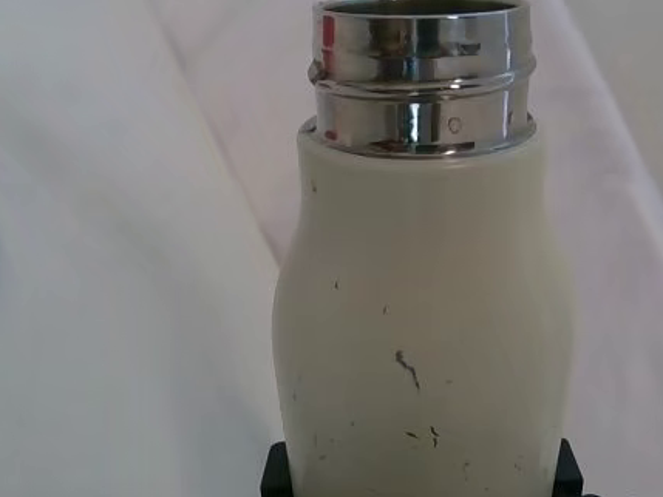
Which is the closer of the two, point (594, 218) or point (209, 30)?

The closer one is point (594, 218).

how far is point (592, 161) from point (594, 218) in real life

roughly 42 mm

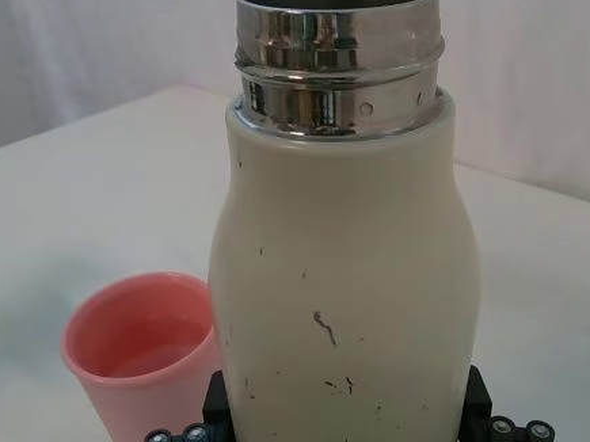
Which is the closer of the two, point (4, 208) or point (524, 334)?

The closer one is point (524, 334).

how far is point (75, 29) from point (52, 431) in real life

roughly 750 mm

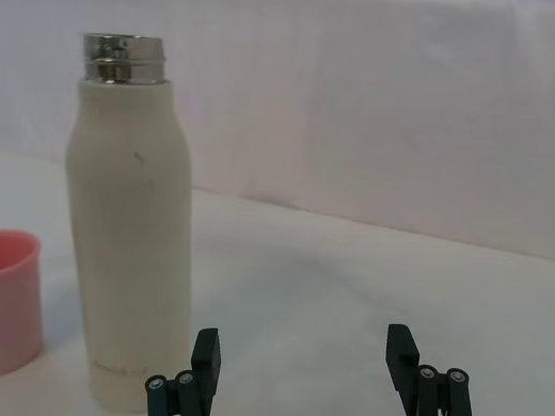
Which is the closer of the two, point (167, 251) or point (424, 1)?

The closer one is point (167, 251).

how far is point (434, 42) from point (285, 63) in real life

roughly 177 mm

